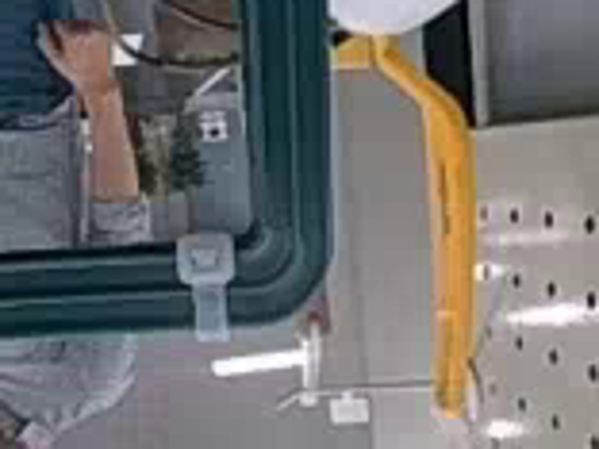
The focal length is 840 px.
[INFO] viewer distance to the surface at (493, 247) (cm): 40
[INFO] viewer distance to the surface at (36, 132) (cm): 111
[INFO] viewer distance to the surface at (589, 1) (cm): 36
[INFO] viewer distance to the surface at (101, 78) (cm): 114
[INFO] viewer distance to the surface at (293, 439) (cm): 345
